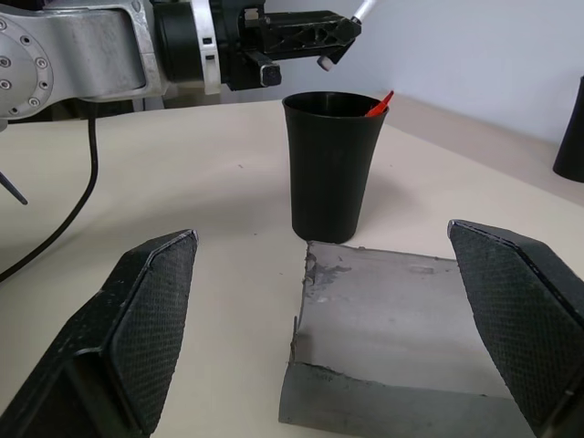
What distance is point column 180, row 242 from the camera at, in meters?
About 0.091 m
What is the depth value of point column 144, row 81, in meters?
About 0.214 m
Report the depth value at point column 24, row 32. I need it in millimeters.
About 185 mm
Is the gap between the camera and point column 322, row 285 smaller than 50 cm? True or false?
True
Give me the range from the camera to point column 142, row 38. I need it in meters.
About 0.200 m
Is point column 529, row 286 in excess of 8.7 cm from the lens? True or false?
False
